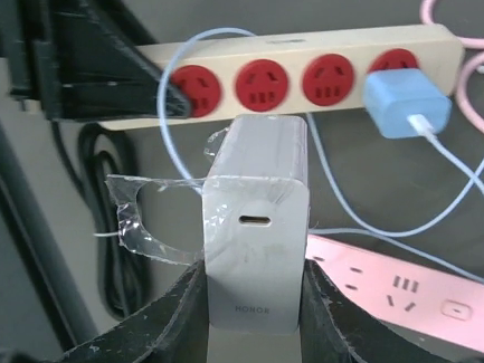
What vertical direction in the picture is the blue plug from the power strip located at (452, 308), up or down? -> up
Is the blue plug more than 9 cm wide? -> No.
